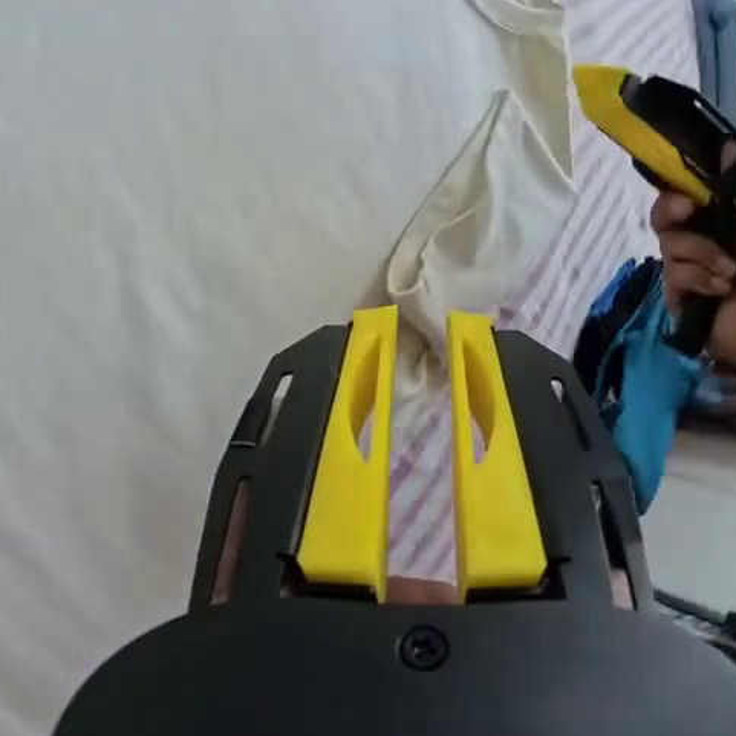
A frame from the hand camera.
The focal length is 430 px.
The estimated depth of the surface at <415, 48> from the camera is 203 millimeters.
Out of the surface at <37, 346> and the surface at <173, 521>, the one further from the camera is the surface at <173, 521>.
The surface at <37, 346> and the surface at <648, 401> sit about 645 millimeters from each other.
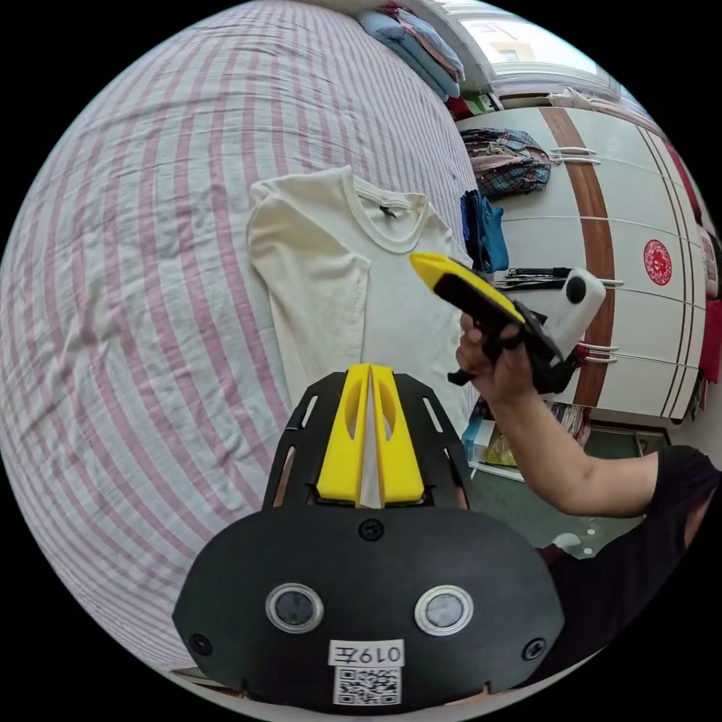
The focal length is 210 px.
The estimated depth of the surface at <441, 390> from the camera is 510 millimeters.
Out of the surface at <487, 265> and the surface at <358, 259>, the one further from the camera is the surface at <487, 265>.
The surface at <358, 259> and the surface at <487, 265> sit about 570 millimeters from each other.
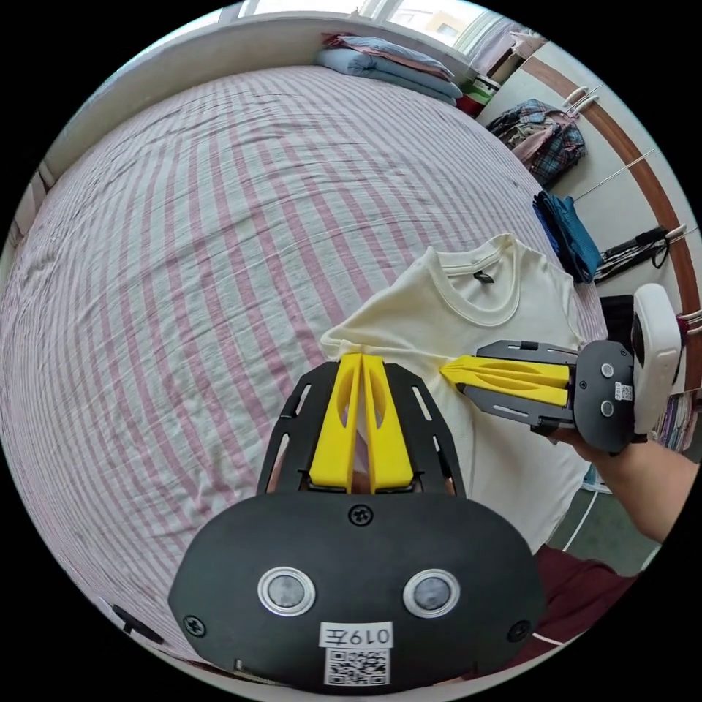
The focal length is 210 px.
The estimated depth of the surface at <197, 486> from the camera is 144 millimeters.
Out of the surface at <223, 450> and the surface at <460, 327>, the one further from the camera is the surface at <460, 327>.
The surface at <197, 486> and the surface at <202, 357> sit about 131 millimeters from each other.
